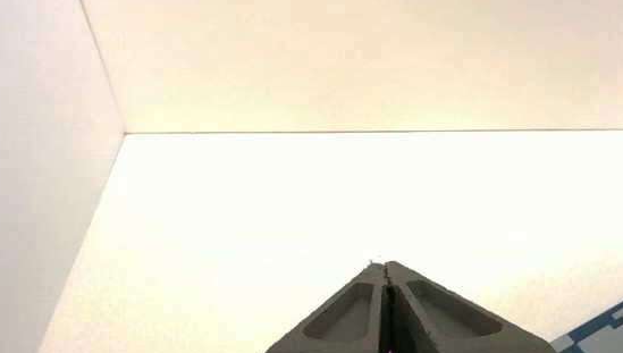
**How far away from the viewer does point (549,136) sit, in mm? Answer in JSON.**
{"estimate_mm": 669}

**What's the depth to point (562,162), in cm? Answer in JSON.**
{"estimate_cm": 63.2}

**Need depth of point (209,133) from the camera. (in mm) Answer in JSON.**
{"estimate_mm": 697}

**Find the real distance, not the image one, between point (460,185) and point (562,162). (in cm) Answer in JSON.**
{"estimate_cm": 15.2}

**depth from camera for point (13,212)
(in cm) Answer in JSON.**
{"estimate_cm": 45.6}

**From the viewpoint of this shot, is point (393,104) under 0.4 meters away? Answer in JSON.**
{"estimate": false}

